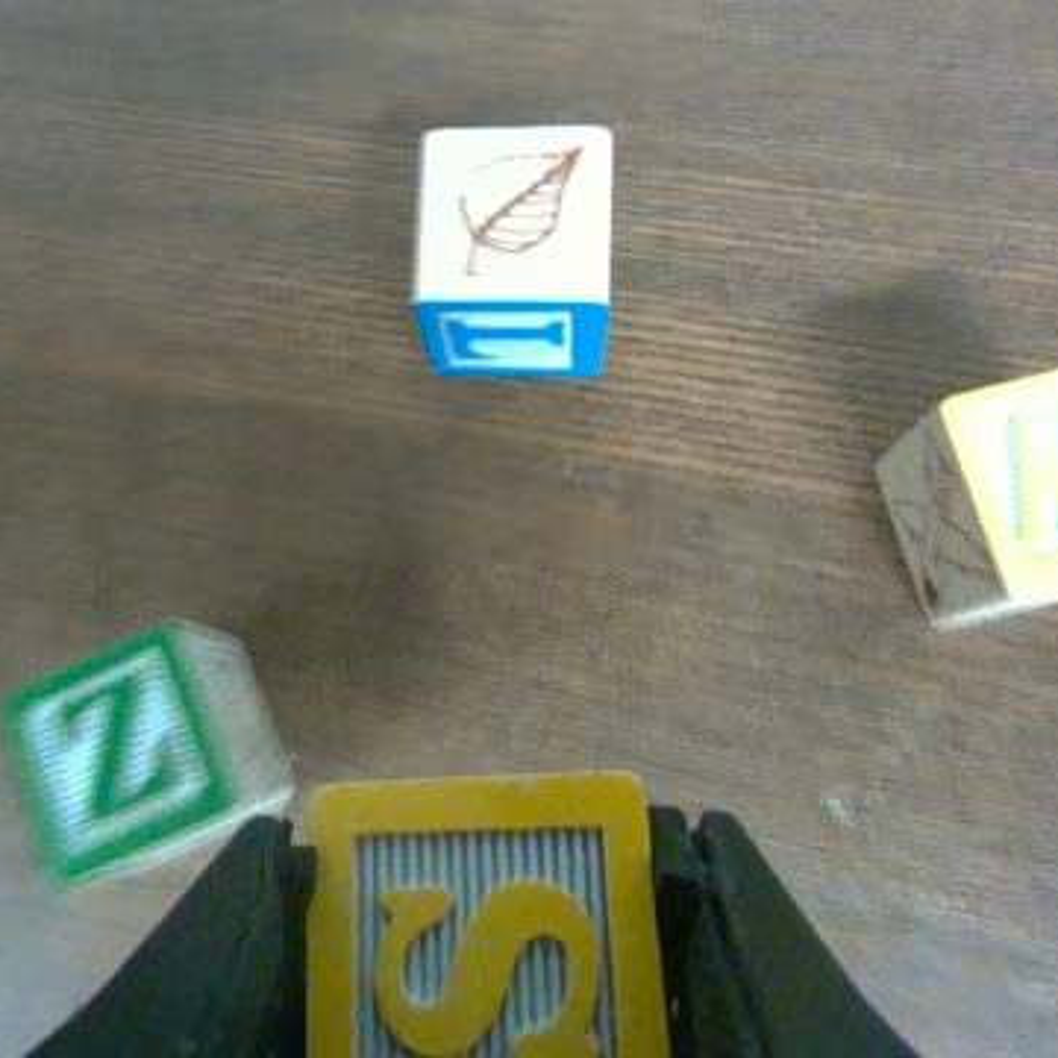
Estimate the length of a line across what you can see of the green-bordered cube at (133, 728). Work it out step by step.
Actual span ≈ 3.1 cm
Edge pixels: (104, 653), (181, 850)
Span in pixels = √((181 - 104)² + (850 - 653)²) = 212 px
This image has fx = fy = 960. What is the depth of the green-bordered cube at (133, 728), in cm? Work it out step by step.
Depth = focal length × actual span / span in pixels = 960 × 3.1 / 212 = 14.0 cm
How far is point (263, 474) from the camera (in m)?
0.181
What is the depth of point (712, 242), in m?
0.182
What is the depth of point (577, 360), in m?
0.170
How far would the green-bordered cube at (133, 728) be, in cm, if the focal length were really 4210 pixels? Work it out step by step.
Depth = focal length × actual span / span in pixels = 4210 × 3.1 / 212 = 61.6 cm
